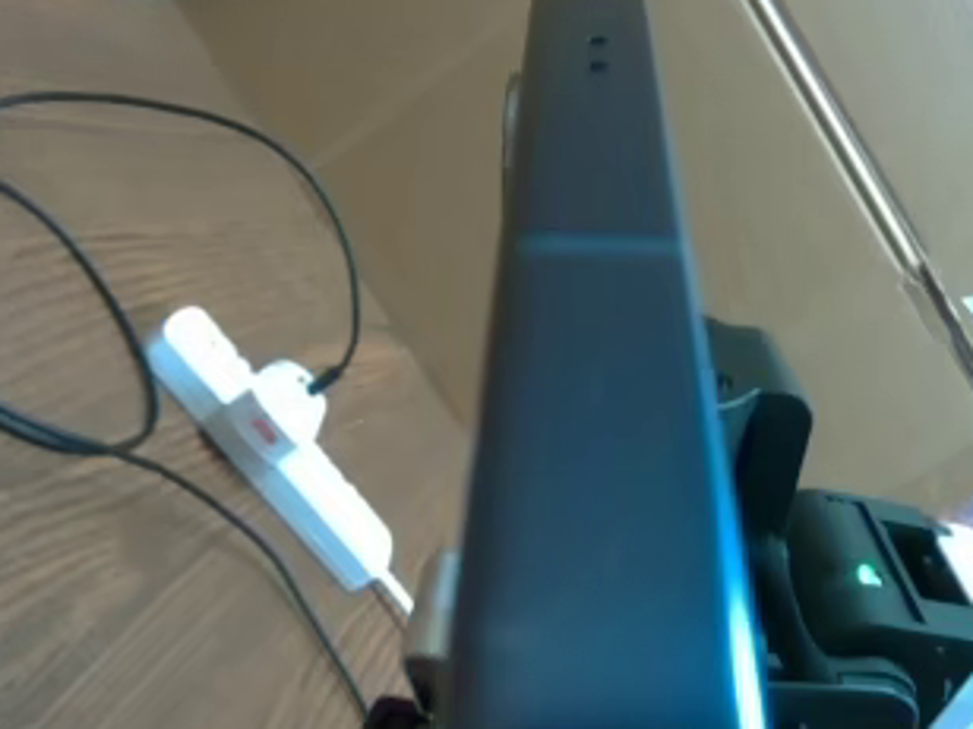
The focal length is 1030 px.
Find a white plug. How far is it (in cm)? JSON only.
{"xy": [257, 408], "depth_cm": 60.5}
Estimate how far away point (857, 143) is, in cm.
88.5
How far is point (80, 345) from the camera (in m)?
0.56
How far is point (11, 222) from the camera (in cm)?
56.6
